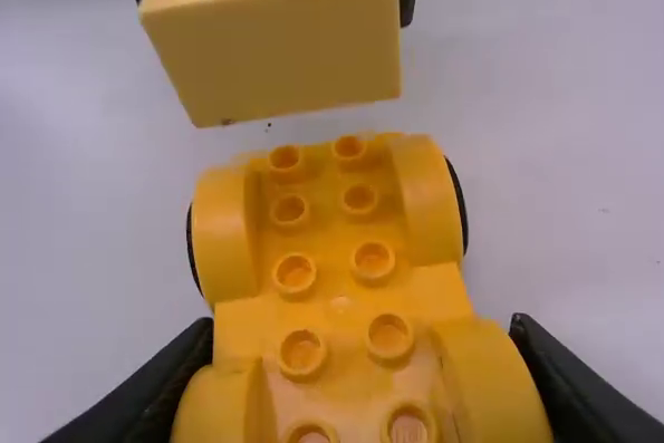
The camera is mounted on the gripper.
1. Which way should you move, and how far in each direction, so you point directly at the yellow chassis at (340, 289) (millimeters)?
4 millimeters left, then 16 millimeters up
